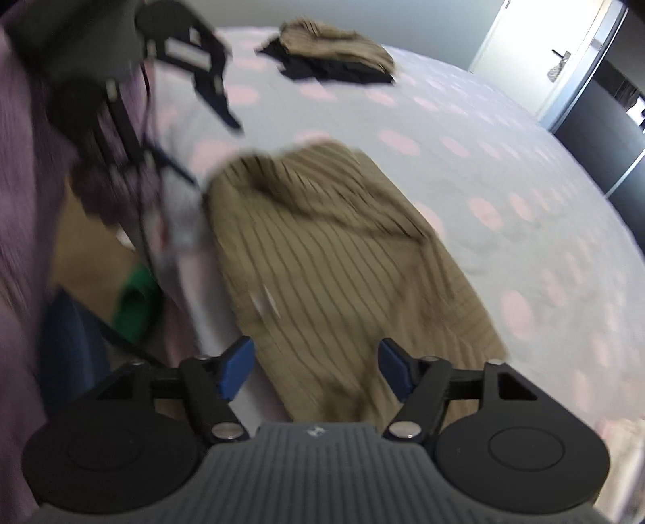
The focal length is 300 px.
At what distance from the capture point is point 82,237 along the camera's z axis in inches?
28.05

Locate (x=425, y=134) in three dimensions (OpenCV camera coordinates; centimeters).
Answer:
(20.1, -26.4, 51.0)

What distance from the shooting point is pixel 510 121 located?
827 mm

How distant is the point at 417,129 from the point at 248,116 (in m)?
0.314

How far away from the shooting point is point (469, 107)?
73.4 centimetres

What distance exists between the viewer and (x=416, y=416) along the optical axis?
0.203 ft

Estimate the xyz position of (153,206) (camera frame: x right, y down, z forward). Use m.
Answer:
(-0.189, -0.075, 0.300)

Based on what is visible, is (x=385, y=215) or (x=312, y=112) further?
(x=312, y=112)

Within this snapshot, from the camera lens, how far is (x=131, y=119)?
154mm

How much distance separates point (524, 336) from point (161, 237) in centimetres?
44.2

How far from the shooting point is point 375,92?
56.5cm

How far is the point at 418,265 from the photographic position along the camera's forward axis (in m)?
0.248

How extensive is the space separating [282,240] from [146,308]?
544 millimetres

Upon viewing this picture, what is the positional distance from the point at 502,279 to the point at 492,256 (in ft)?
0.120

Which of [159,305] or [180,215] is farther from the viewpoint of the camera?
[159,305]

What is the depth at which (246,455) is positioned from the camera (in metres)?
0.049

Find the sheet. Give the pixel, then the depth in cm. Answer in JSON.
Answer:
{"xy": [483, 181], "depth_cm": 48.3}

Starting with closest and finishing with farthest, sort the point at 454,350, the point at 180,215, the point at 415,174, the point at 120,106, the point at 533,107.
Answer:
the point at 120,106 → the point at 454,350 → the point at 180,215 → the point at 415,174 → the point at 533,107
